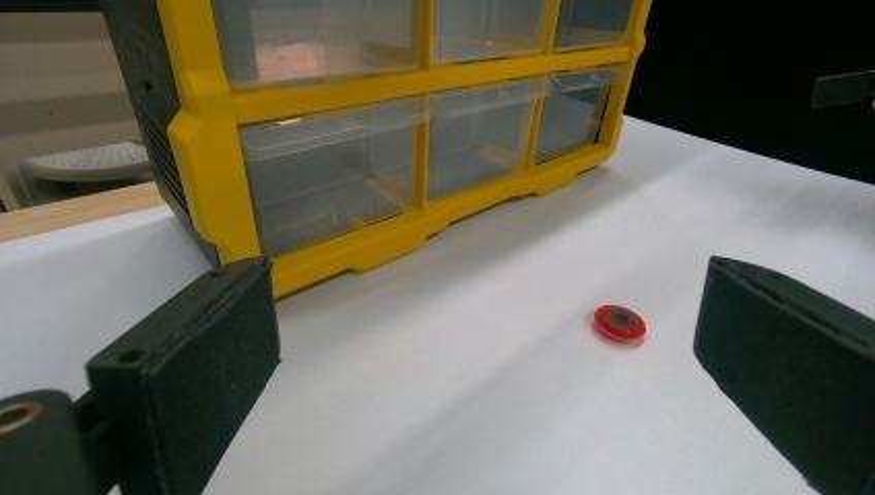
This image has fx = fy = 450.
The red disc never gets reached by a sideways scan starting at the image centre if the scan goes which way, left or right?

Left.

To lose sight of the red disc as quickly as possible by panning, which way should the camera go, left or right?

Left.

